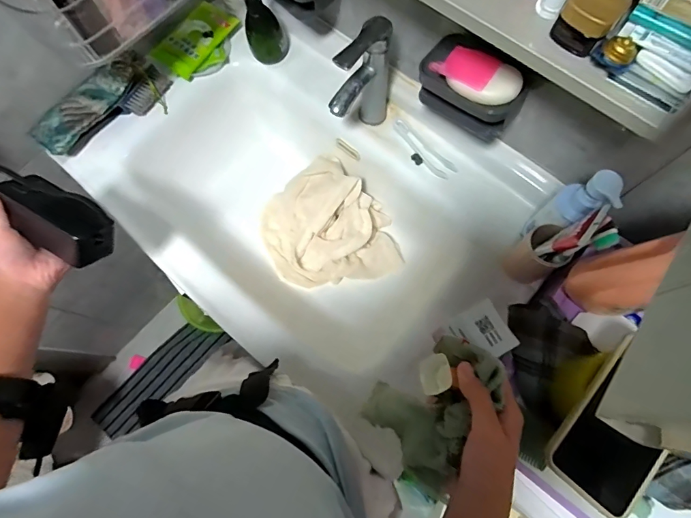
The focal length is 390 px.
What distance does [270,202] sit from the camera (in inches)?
31.05

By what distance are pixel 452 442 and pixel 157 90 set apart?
736 mm

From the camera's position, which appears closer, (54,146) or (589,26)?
(589,26)

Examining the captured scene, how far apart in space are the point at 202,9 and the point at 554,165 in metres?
0.683

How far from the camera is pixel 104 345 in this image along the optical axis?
1274 millimetres

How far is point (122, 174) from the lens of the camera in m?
0.695

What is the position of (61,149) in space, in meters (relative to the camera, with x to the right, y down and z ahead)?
(-0.472, -0.182, 0.650)

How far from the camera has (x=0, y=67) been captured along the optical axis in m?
0.566

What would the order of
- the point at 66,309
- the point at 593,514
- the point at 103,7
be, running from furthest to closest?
the point at 66,309
the point at 103,7
the point at 593,514

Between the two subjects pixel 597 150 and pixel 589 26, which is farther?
pixel 597 150

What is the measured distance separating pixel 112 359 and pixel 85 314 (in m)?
0.359

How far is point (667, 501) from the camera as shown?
0.399 meters

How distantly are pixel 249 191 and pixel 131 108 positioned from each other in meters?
0.246

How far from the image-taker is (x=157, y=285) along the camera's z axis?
1.271 metres

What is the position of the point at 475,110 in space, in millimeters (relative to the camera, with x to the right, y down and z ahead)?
(164, -186, 491)

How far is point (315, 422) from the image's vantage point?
0.419 meters

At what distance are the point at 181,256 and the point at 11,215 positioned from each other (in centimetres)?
21.7

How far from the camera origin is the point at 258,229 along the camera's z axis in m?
0.795

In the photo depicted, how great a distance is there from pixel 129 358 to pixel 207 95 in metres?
1.044

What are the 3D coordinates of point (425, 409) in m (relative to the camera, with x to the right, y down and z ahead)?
(0.067, 0.125, 0.326)

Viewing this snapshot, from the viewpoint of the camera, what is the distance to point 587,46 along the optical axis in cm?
34.5

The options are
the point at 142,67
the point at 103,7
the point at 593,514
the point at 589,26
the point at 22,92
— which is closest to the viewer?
the point at 589,26

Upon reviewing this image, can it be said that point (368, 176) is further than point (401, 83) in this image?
Yes
